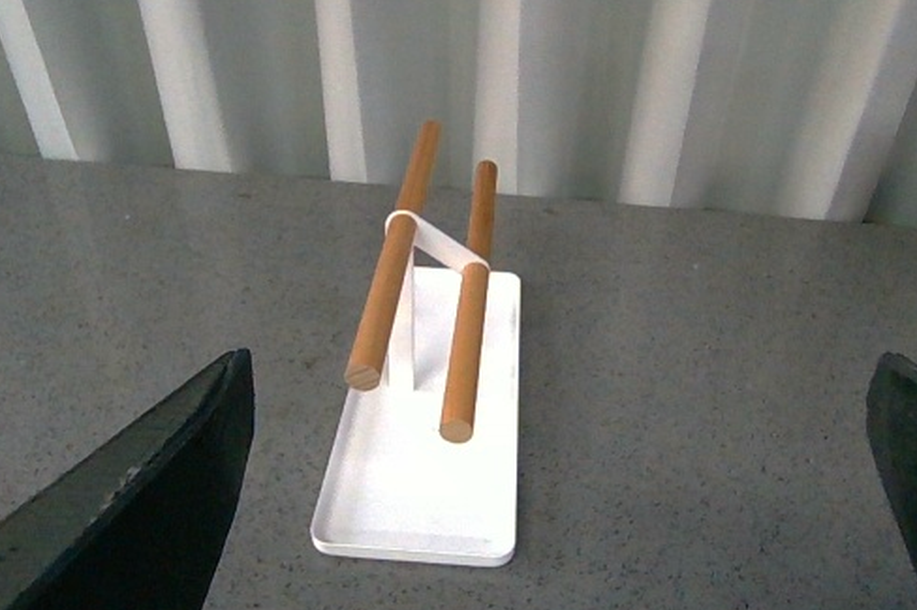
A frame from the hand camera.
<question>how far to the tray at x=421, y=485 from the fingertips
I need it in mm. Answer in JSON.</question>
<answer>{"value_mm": 350}</answer>
